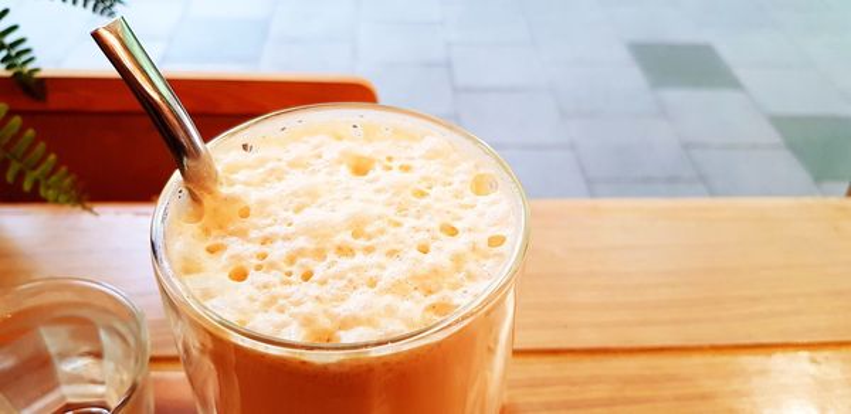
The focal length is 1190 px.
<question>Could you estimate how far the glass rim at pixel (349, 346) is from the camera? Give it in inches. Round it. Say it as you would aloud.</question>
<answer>ten inches</answer>
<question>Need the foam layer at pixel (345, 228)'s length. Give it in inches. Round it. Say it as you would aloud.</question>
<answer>three inches</answer>
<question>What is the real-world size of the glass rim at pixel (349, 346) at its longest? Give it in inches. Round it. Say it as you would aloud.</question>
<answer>three inches</answer>
